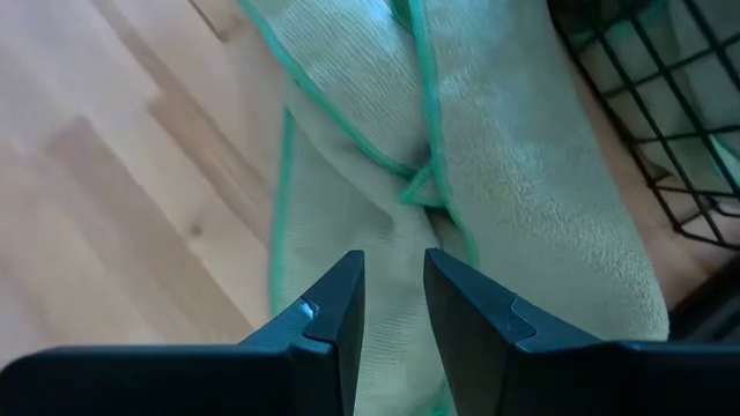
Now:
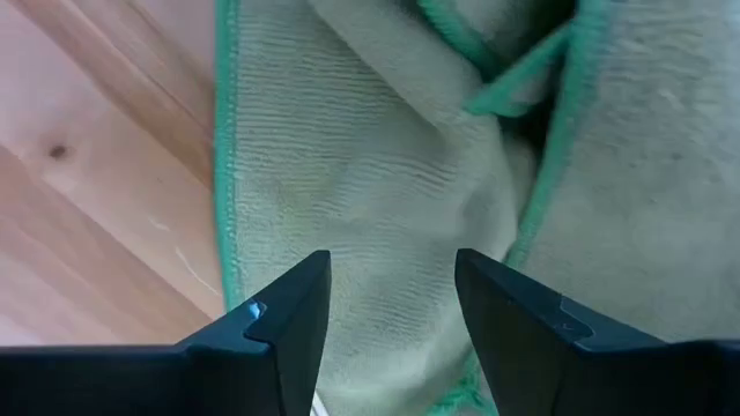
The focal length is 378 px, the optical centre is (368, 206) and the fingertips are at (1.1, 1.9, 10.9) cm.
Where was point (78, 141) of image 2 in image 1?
[205, 225]
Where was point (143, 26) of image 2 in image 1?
[240, 161]
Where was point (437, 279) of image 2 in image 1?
[403, 312]
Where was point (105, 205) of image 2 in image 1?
[214, 262]
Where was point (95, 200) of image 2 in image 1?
[209, 259]
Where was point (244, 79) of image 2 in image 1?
[292, 192]
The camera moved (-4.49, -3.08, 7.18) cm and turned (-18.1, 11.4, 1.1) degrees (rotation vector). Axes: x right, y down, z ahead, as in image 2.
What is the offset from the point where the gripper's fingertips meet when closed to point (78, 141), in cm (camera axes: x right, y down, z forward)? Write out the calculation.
In image 1: (205, 225)
Lens distortion: small
Corrected for the turn = (205, 225) rotated by (18.1, -11.4, -1.1) degrees = (97, 102)
Parallax in y = 102 - 141 = -39 px
Pixels from centre = 102 - 206 = -104 px
Depth = (focal length * move down - pixels from centre * move ahead) / parallax = (378 * (-3.08) - (-104) * 7.18) / (-39) = (-1164.24 - (-746.72)) / (-39) = -417.52 / (-39) = 10.7 cm
Right of the camera: about -8.4 cm
Down from the camera: about -1.8 cm
Offset = (right, down, depth) - fingertips = (-8.4, -1.8, 10.7) - (1.1, 1.9, 10.9) = (-9.5, -3.7, -0.2) cm
Between the fingers? no
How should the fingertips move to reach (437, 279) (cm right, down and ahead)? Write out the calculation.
In image 1: (403, 312)
Lens distortion: small
Corrected for the turn = (403, 312) rotated by (18.1, -11.4, -1.1) degrees = (328, 190)
Parallax in x = 328 - 437 = -109 px
Pixels from centre = 328 - 368 = -40 px
Depth = (focal length * move right - pixels from centre * move ahead) / parallax = (378 * (-4.49) - (-40) * 7.18) / (-109) = (-1697.22 - (-287.2)) / (-109) = -1410.02 / (-109) = 12.9 cm
Right of the camera = (x - centre x) * depth / focal length = (437 - 368) * 12.9 / 378 = 2.4 cm
Down from the camera = (y - centre y) * depth / focal length = (279 - 206) * 12.9 / 378 = 2.5 cm
Offset = (right, down, depth) - fingertips = (2.4, 2.5, 12.9) - (1.1, 1.9, 10.9) = (1.3, 0.6, 2.0) cm
Between the fingers? no
